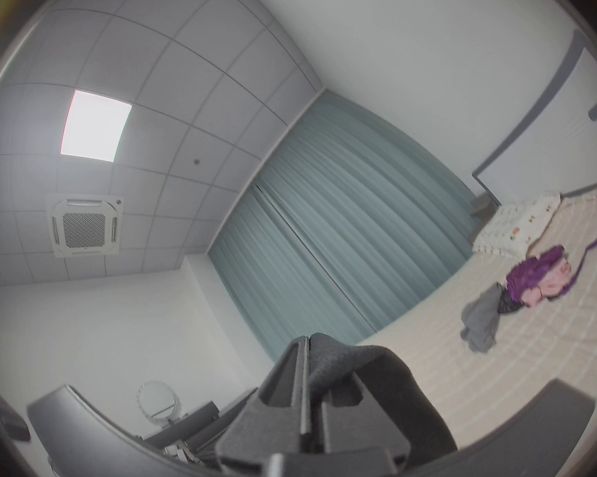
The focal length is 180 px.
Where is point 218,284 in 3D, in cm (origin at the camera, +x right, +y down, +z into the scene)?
(-137.4, 77.3, 282.2)

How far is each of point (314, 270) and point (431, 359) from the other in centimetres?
155.4

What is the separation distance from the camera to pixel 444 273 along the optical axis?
4.472 ft

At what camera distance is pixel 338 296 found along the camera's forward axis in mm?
1889

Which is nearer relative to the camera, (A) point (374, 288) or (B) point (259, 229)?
(A) point (374, 288)

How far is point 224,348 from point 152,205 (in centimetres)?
218.7

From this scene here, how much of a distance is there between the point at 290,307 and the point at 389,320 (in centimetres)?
122.3

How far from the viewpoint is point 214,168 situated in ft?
6.685

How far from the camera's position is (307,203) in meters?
2.114

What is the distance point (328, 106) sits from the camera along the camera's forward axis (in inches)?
77.52

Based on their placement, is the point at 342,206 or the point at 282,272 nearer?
the point at 342,206

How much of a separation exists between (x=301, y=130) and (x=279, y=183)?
30.91 inches

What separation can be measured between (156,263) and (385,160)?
11.700 feet

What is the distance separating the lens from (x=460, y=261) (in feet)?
4.217

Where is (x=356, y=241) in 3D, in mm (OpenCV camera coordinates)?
(615, 26, 1812)

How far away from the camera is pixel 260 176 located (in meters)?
2.505

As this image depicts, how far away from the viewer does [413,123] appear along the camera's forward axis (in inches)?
49.71

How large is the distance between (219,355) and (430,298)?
2.813m

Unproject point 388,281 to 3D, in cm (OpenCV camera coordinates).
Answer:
(92.0, 43.1, 163.2)

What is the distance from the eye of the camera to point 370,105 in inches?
62.34

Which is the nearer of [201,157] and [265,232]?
[201,157]
